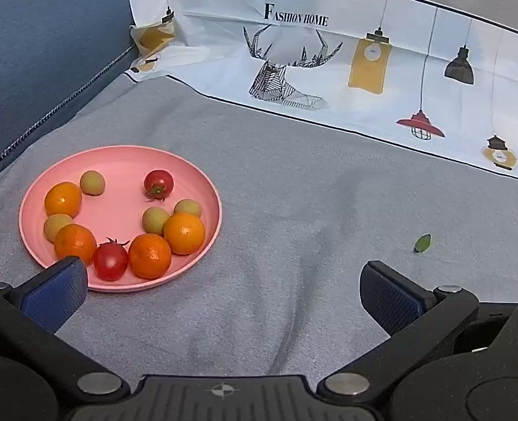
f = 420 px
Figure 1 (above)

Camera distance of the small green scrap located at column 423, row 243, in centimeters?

42.6

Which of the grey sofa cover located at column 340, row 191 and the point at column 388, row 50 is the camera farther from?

point at column 388, row 50

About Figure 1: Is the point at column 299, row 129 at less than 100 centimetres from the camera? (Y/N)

Y

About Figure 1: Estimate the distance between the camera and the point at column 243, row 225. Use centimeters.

41.9

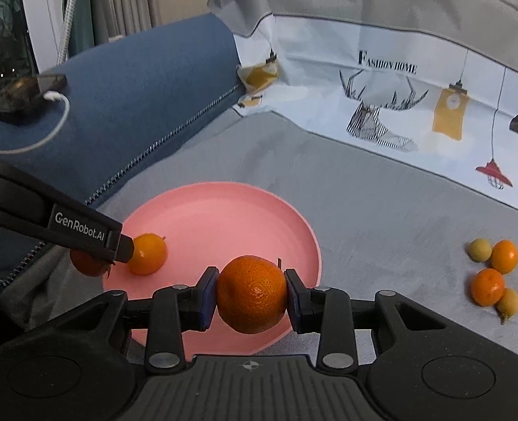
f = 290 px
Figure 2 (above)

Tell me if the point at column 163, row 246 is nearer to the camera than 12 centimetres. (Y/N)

N

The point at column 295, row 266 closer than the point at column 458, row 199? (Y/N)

Y

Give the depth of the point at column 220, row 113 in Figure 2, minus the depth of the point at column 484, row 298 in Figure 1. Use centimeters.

11.0

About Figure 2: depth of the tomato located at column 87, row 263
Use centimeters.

16.5

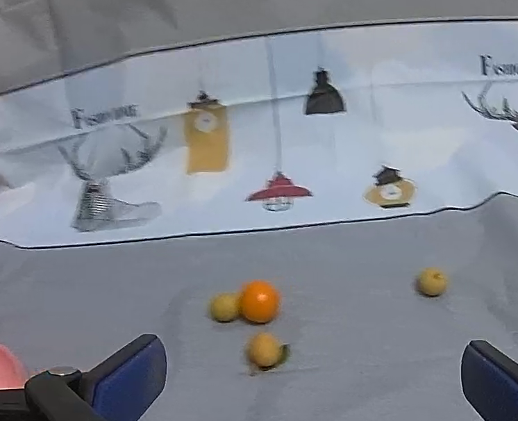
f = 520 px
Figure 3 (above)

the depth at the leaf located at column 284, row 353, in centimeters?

42.7

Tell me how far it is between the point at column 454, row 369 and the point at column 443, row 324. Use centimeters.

5.1

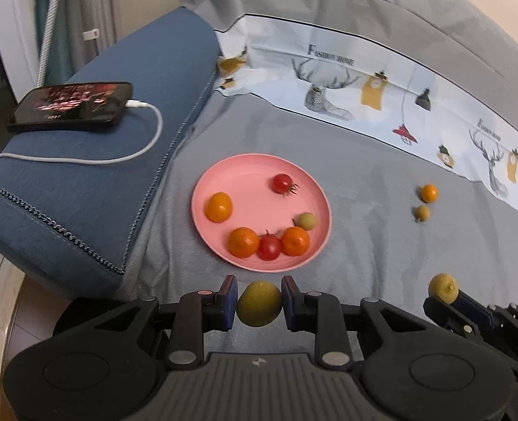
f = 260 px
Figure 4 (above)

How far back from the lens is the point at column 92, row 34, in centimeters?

48.1

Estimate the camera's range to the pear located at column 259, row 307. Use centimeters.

12.1

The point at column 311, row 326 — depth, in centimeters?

9.6

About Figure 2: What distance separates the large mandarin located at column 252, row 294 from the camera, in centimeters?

11.4

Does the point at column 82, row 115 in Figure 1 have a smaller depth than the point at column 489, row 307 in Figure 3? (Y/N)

N

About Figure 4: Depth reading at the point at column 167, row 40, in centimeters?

36.6

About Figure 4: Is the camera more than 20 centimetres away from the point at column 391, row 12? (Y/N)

Y

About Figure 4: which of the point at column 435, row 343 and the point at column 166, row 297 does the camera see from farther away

point at column 166, row 297

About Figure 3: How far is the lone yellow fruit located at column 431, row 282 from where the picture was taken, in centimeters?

45.0

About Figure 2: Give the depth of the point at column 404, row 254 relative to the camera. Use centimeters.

27.8

